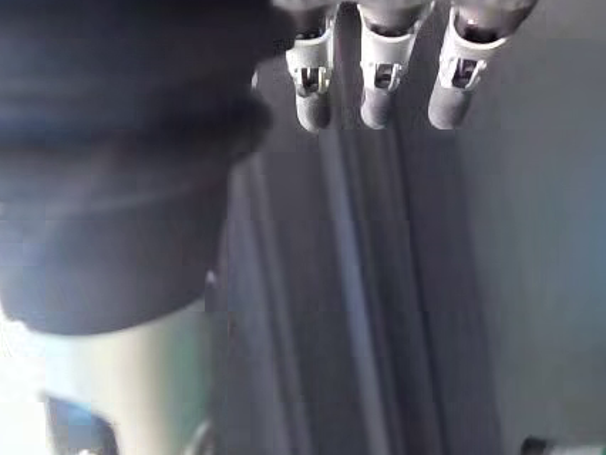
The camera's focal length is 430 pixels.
Q1. i need the depth for pixel 104,405
A rough figure will do.
A1. 73 millimeters

Q2. Would you say pixel 508,185 sits under 600 millimeters away from the camera? (Y/N)
A2. Y

Q3. What's the front-to-back distance from pixel 73,430 to pixel 511,390, relative to the camera? A rough figure will do.
A3. 378 millimeters

Q4. Please verify whether the lens is less than 24 millimeters from pixel 46,255. (Y/N)
A4. N

Q5. Would you say pixel 56,259 sits under 30 millimeters away from the camera? (Y/N)
A5. N

Q6. Could you work out the distance between pixel 56,259 and pixel 73,430? A rough figure will do.
A6. 34 millimeters

